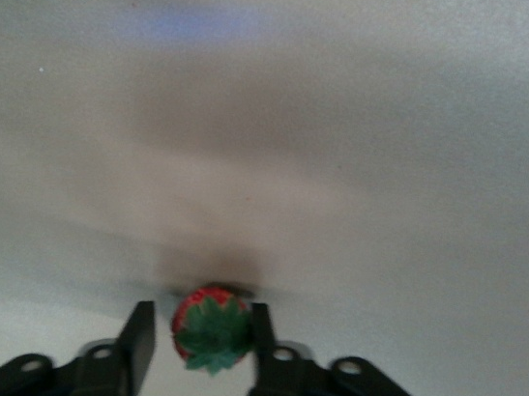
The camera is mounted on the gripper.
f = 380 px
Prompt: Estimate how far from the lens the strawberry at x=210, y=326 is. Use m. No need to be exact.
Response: 0.14 m

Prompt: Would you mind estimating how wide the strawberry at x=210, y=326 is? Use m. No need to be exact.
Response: 0.03 m

